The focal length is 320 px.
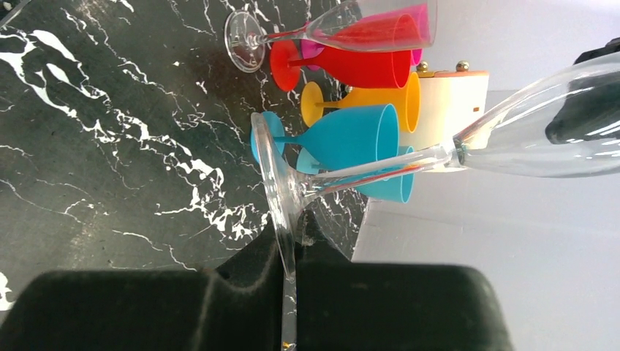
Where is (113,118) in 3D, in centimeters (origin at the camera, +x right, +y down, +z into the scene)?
(-15.6, -4.8, 25.0)

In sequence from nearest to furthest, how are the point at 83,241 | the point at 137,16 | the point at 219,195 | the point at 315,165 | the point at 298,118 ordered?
the point at 83,241 < the point at 137,16 < the point at 219,195 < the point at 298,118 < the point at 315,165

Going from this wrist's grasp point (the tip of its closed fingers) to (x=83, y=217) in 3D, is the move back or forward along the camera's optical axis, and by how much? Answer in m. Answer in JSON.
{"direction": "forward", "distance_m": 0.087}

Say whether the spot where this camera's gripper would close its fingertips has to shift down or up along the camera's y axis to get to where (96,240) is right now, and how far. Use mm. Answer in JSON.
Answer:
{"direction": "down", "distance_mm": 31}

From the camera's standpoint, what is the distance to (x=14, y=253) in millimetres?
202

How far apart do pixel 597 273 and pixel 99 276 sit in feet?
2.707

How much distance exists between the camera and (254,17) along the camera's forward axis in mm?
385

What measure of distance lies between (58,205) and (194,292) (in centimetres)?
25.2

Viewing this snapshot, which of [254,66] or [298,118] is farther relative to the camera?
[298,118]

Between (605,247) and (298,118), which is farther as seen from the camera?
(605,247)

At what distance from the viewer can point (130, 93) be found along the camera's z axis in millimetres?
260

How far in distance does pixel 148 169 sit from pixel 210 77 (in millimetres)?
118

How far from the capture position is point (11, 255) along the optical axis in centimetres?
20.1

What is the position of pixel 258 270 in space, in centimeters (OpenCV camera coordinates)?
(-1.2, 2.2, 7.5)

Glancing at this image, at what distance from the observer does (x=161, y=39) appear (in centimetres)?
28.0

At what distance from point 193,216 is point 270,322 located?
295 millimetres

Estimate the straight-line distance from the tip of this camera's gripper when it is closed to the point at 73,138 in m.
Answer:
0.186

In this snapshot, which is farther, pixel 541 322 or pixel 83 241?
pixel 541 322

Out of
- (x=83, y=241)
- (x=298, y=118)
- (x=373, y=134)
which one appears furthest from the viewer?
(x=298, y=118)

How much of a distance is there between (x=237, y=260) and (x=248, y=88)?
33.4cm

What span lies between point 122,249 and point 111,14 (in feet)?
0.616

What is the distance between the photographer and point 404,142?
0.569m

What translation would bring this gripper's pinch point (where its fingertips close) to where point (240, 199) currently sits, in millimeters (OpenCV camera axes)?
(-78, 9, 243)

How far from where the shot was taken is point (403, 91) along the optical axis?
0.414 meters

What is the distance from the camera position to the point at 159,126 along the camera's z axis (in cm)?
28.5

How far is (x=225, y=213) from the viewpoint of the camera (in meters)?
0.372

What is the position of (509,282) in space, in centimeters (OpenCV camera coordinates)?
(41.0, 21.3, 64.5)
